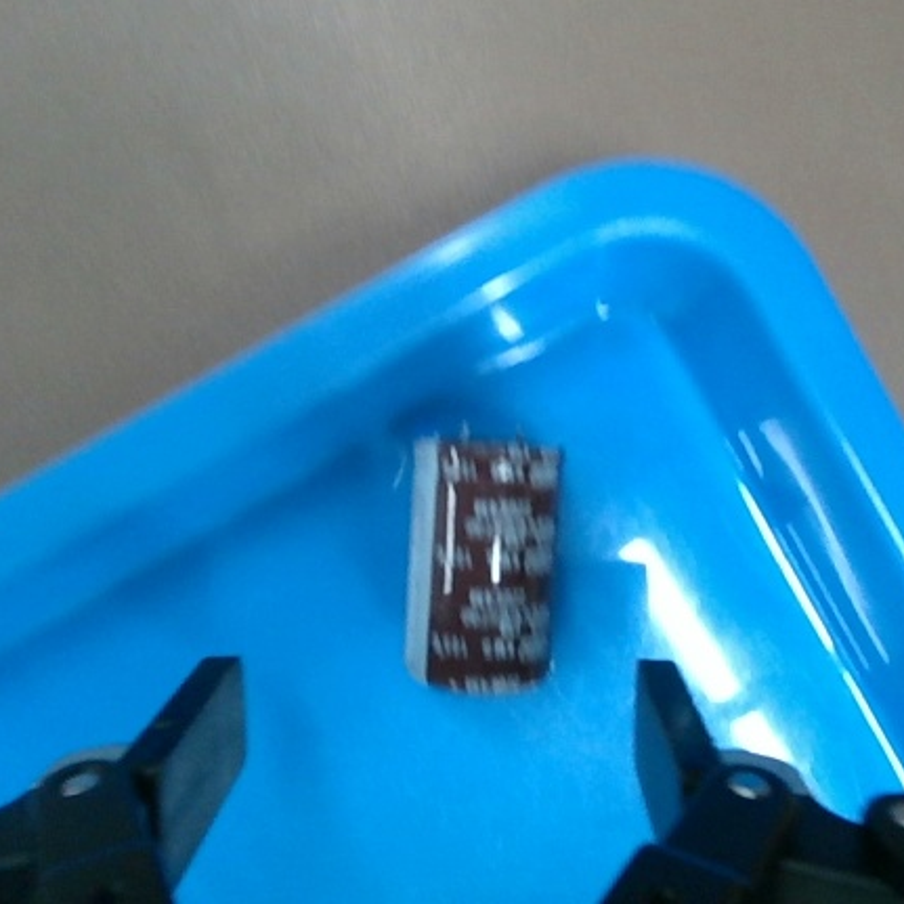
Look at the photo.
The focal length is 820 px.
Q1. my fingertips and the electrolytic capacitor seen at <489, 561>, less than 0.7 inches apart? True or false?
A1. false

